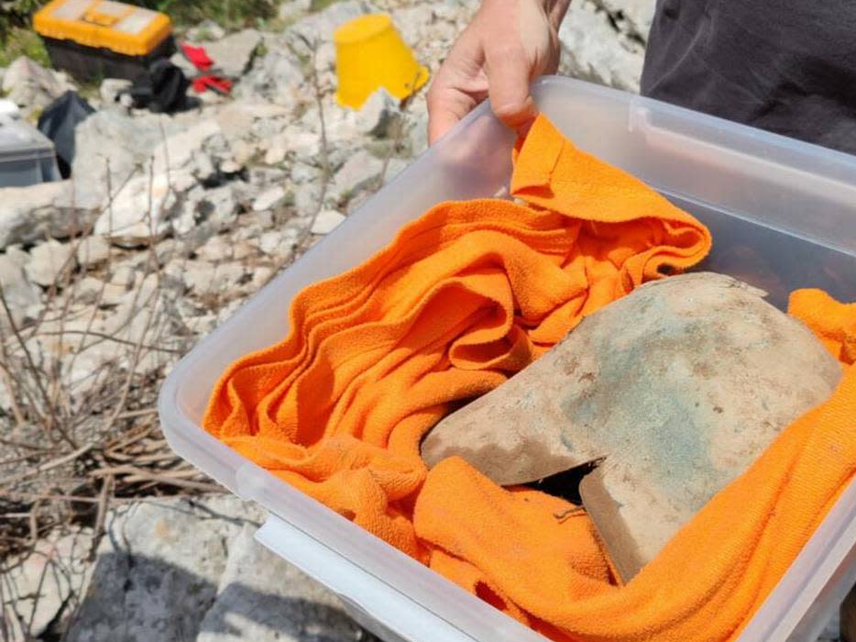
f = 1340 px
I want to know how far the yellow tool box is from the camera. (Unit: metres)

Approx. 2.96 m.

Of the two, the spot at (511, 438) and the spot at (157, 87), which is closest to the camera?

The spot at (511, 438).

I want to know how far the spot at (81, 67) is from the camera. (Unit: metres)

Approx. 3.06 m.

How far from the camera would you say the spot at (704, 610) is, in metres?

Approx. 1.06 m.

